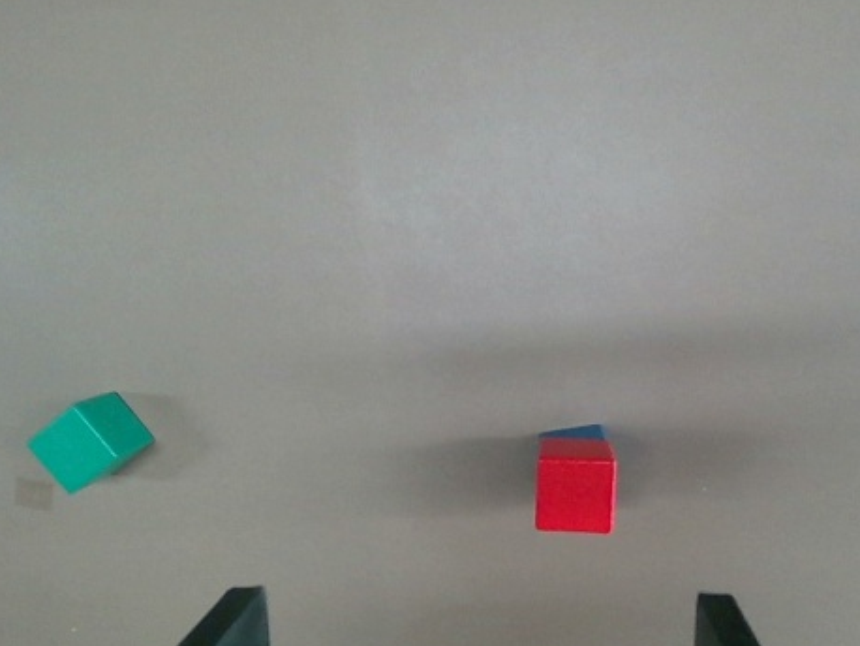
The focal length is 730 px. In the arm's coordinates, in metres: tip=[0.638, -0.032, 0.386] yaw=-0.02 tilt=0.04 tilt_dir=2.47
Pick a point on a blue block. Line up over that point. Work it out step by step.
Blue block: at (592, 432)
Going straight down, the gripper lands at: (532, 374)
Gap right in the image: about 0.044 m
Gap up in the image: about -0.041 m
Image right, in the arm's axes = (cos(yaw), sin(yaw)) = (cos(-0.02), sin(-0.02)) = (1.000, -0.020)
Image up, in the arm's axes = (-sin(yaw), cos(yaw)) = (0.020, 1.000)
Move = gap right * image right + gap up * image up = 0.044 * (1.000, -0.020) + (-0.041) * (0.020, 1.000) = (0.043, -0.042) m
Goal = tip + move = (0.638, -0.032) + (0.043, -0.042) = (0.681, -0.074) m
Length of the move = sqrt(0.043^2 + (-0.042)^2) = 0.060 m
Lined up already (within 0.02 m)? 0.060 >= 0.02, so no
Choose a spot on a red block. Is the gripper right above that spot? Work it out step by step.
Red block: at (575, 476)
Going straight down, the gripper lands at: (532, 374)
Gap right in the image: about 0.029 m
Gap up in the image: about -0.052 m
Image right, in the arm's axes = (cos(yaw), sin(yaw)) = (cos(-0.02), sin(-0.02)) = (1.000, -0.020)
Image up, in the arm's axes = (-sin(yaw), cos(yaw)) = (0.020, 1.000)
Move = gap right * image right + gap up * image up = 0.029 * (1.000, -0.020) + (-0.052) * (0.020, 1.000) = (0.028, -0.053) m
Goal = tip + move = (0.638, -0.032) + (0.028, -0.053) = (0.666, -0.085) m
Length of the move = sqrt(0.028^2 + (-0.053)^2) = 0.060 m
Lined up (within 0.02 m)? 0.060 >= 0.02, so no
